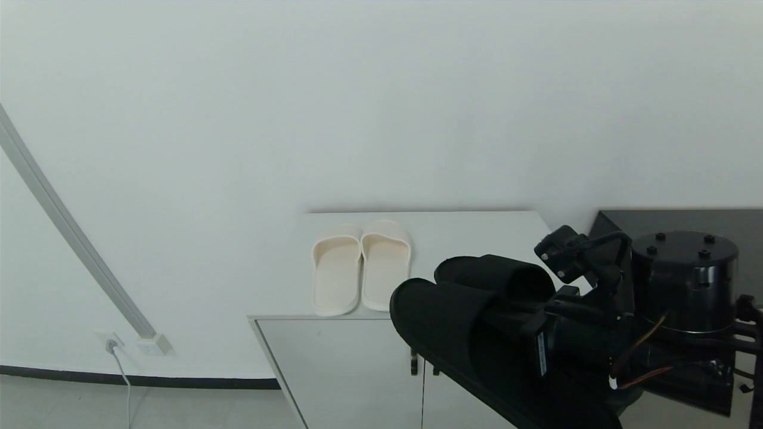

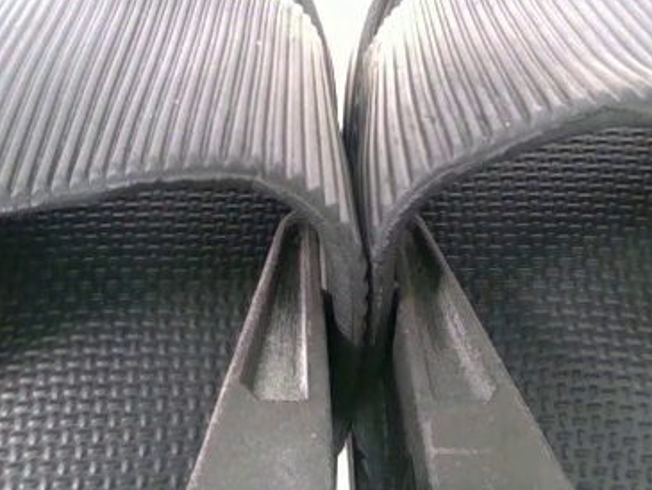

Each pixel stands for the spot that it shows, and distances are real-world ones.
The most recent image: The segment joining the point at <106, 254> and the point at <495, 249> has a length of 8.2cm.
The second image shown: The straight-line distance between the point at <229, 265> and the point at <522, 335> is 6.0cm.
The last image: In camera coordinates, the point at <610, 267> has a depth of 12.5cm.
